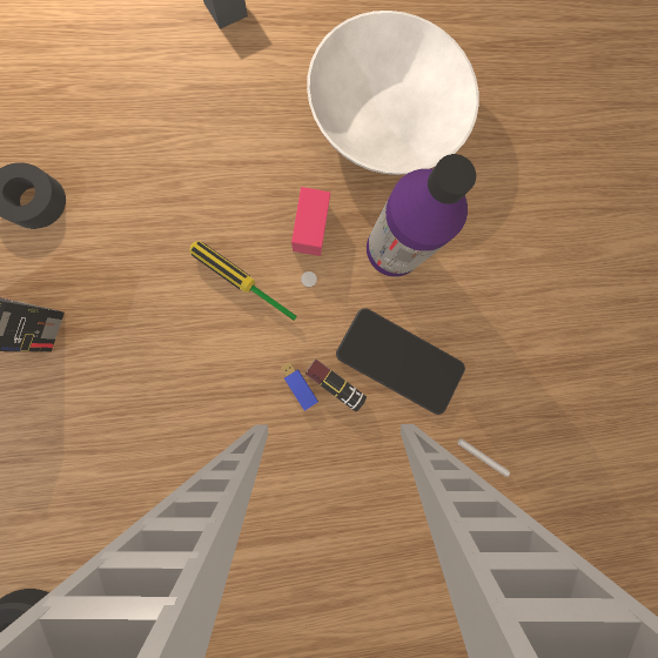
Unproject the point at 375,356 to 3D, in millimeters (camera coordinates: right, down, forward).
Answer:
(52, 31, 335)

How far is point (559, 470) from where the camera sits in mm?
348

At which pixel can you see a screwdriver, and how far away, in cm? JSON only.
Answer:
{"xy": [232, 274], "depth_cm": 32.2}

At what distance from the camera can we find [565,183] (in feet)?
1.245

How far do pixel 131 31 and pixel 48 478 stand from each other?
1.702 feet

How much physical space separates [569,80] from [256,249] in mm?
469

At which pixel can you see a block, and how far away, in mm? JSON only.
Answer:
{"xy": [310, 221], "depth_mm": 321}

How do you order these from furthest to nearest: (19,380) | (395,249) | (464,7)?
(464,7) → (19,380) → (395,249)

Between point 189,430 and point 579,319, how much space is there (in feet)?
1.571

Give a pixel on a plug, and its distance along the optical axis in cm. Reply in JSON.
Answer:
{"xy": [299, 387], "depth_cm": 32.5}

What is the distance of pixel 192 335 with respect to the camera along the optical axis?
0.331 metres

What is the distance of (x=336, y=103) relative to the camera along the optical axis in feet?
1.170

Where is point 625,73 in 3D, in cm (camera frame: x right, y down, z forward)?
(40.0, -34.5, 40.0)

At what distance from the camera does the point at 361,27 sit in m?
0.340

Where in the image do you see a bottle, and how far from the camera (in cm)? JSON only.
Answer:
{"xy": [421, 215], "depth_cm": 23.4}

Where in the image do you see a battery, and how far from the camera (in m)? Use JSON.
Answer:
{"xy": [336, 385], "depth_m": 0.317}

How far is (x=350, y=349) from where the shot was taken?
334mm

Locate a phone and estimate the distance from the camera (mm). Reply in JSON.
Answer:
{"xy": [401, 361], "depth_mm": 337}

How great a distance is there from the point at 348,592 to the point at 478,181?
0.501m

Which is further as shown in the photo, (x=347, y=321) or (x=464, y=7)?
(x=464, y=7)

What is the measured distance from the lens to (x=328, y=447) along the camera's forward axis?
1.087ft

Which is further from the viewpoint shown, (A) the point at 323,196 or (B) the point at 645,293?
(B) the point at 645,293

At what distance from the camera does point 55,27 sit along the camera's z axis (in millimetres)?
350
